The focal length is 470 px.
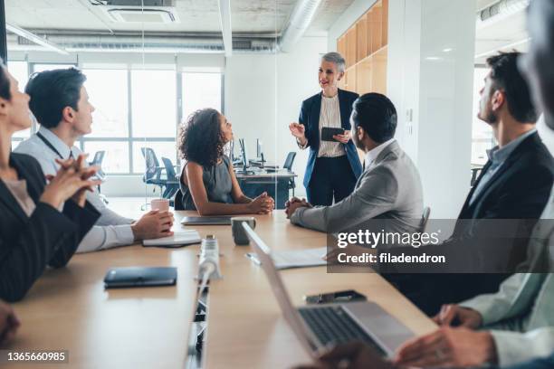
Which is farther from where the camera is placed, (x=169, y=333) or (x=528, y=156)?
(x=528, y=156)

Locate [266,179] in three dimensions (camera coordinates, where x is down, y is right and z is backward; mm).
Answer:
(-57, -119, -5410)

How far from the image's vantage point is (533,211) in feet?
5.00

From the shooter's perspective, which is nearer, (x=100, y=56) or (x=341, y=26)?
(x=100, y=56)

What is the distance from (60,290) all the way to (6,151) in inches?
18.4

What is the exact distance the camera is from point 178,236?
6.58 feet

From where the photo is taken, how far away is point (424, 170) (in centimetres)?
497

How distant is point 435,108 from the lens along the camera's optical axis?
493 centimetres

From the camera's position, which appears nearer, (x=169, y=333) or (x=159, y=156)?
(x=169, y=333)

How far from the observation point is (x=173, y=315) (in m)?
1.16

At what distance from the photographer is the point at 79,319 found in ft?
3.68

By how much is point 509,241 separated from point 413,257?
0.34 meters

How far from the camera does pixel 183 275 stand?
4.90 feet

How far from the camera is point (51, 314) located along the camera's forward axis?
3.80 feet

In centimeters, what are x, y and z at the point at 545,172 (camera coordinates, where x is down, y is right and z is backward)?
(-4, 87, -153)

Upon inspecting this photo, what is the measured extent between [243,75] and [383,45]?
1.87 m

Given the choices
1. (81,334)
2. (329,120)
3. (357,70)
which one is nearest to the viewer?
(81,334)

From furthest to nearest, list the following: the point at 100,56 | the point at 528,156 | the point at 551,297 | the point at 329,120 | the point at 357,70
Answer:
the point at 357,70, the point at 100,56, the point at 329,120, the point at 528,156, the point at 551,297

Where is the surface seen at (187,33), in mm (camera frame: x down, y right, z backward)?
(-2251, -1324, -7043)

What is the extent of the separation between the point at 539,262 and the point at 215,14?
253 inches

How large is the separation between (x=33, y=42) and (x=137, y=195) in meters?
2.21

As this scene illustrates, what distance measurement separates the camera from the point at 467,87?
495 centimetres

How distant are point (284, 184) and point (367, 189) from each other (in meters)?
3.54
